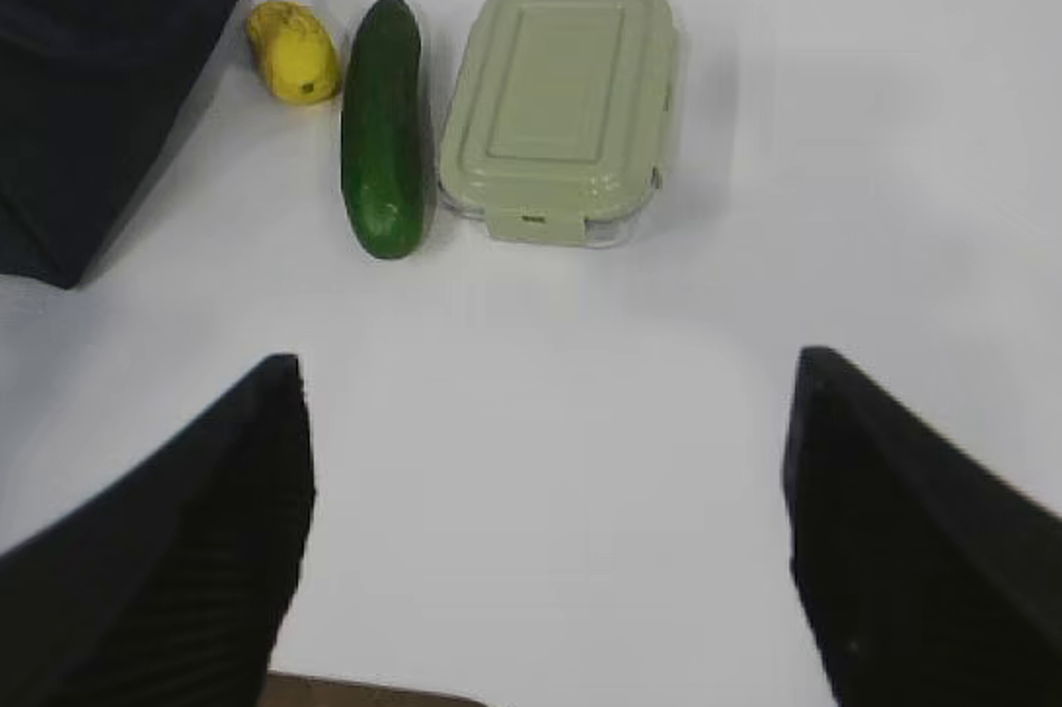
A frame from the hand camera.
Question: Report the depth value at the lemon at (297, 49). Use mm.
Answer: Approximately 511 mm.

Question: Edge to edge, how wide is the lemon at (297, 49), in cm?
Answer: I'd estimate 4.4 cm.

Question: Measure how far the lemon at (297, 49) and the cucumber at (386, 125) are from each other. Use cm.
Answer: I'd say 8.0 cm.

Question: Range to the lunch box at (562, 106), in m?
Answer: I'd say 0.439 m.

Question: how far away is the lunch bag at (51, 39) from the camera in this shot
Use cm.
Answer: It's 42.9 cm away.

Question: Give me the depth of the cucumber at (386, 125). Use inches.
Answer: Approximately 18.6 in.

